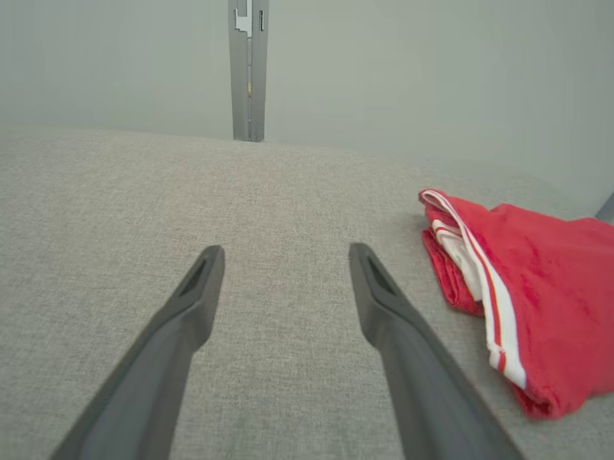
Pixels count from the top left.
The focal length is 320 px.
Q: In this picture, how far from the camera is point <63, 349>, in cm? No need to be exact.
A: 16
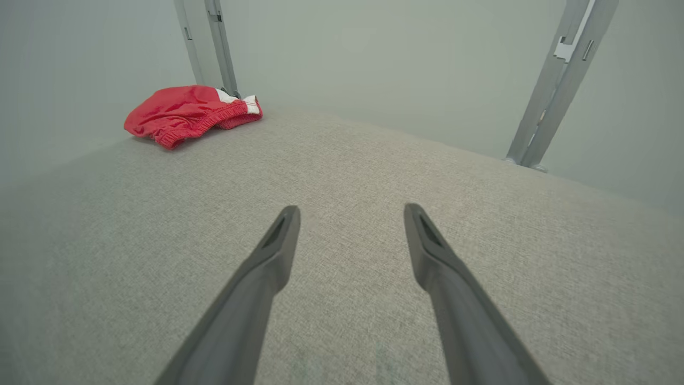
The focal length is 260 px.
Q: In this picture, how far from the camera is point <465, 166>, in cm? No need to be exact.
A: 34
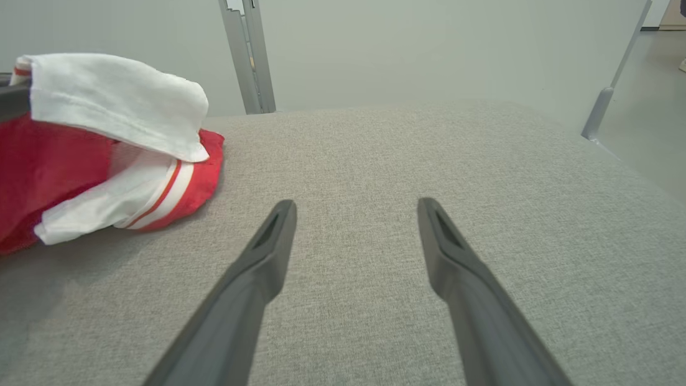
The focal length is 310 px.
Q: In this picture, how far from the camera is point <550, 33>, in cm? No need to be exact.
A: 73
